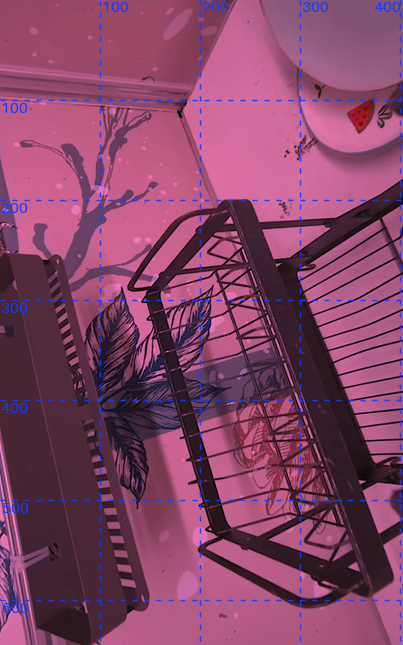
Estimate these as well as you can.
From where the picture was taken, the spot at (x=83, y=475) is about 0.38 m away.
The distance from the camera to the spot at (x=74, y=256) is 0.63 m.
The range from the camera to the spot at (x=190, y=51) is 0.71 m.
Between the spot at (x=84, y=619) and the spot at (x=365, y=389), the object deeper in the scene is the spot at (x=365, y=389).
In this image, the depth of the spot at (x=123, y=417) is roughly 0.58 m.
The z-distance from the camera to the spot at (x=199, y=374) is 0.64 m.
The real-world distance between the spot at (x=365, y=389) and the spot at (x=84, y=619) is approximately 0.39 m.
